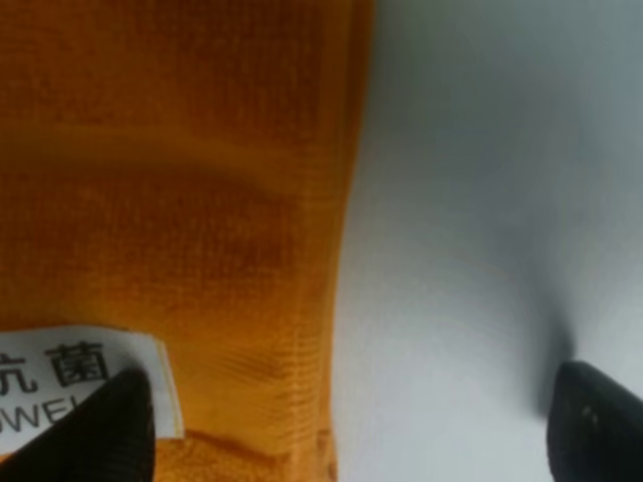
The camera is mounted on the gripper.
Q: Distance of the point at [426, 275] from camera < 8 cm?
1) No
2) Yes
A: 1) No
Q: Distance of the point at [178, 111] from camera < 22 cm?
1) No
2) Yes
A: 2) Yes
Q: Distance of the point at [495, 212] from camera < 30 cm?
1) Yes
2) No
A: 1) Yes
